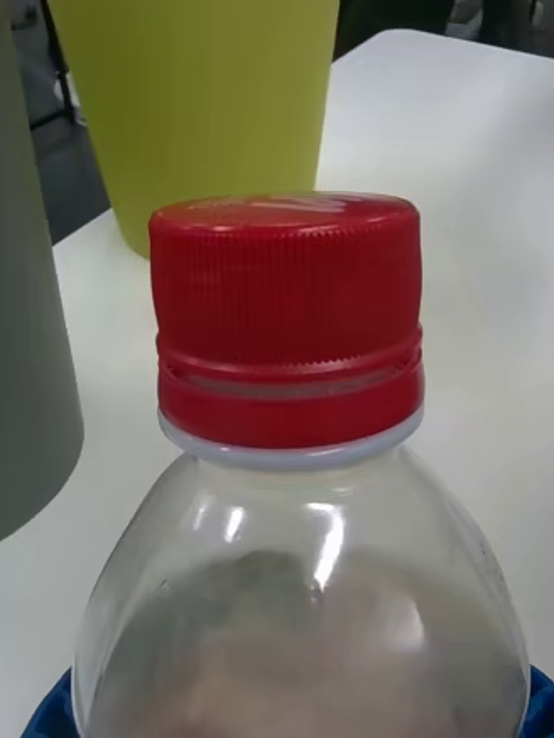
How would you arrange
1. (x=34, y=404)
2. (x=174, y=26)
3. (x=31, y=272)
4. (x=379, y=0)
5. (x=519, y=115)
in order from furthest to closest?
(x=379, y=0)
(x=519, y=115)
(x=174, y=26)
(x=34, y=404)
(x=31, y=272)

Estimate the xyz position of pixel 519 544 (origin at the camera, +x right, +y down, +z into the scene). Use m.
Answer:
(0.127, 0.092, 0.335)

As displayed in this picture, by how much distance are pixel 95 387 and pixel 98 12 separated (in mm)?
212

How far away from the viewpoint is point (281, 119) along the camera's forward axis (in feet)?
1.481

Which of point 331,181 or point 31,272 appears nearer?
point 31,272

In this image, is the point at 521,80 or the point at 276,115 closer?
the point at 276,115

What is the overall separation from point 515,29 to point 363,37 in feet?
1.277

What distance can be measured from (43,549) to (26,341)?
11.0cm

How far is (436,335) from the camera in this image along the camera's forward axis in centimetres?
46.3

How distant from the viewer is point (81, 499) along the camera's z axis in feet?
1.179

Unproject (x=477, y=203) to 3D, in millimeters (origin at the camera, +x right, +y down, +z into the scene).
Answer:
(178, -146, 597)

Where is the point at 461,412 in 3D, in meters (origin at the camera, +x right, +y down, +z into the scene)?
(0.115, 0.027, 0.406)

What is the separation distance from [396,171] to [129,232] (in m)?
0.267

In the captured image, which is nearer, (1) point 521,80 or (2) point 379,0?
(1) point 521,80

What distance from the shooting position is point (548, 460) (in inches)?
14.87

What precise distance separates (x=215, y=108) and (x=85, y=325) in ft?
0.544

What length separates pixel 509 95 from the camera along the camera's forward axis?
78.0cm

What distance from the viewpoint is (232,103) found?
0.426 metres

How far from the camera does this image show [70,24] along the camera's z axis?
0.417 m

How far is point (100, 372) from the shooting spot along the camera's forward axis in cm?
43.5

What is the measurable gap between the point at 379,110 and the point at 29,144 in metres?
0.543

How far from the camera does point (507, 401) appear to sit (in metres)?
0.414

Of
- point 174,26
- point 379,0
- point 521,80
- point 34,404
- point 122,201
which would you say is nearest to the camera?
point 34,404
